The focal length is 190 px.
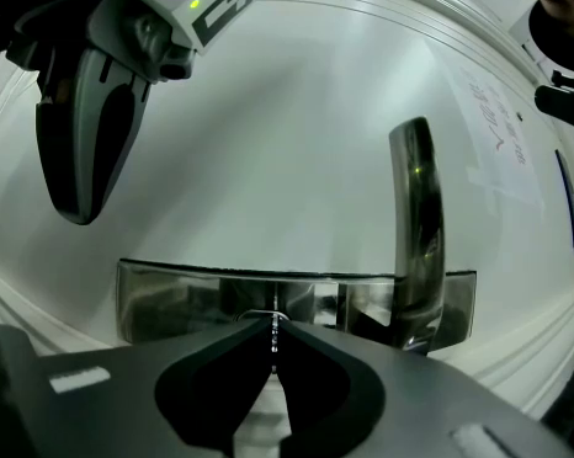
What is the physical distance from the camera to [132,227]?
138mm

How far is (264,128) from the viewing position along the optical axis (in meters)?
0.151

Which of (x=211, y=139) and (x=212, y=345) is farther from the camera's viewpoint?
(x=211, y=139)

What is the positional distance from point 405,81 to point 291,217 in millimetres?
226

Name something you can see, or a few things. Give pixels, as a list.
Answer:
- metal lever handle (415, 225)
- shiny steel lock plate (175, 297)
- thin toothed metal key (276, 341)

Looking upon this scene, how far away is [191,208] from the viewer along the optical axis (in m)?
0.141

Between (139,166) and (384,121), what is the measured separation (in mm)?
243

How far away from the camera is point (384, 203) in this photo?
147 millimetres

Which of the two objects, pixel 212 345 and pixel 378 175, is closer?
pixel 212 345

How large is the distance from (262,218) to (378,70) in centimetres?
22.3

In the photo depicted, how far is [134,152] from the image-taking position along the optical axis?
0.145 metres

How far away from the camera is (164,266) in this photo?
13.8 centimetres

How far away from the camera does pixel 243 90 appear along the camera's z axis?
15.6 cm

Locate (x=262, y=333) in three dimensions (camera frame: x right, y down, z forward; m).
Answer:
(-0.012, 0.054, 0.088)

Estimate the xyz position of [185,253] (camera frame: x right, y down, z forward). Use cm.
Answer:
(-8.1, 1.9, 13.7)

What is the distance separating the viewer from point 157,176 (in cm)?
14.4

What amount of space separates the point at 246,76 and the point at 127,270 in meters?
0.222
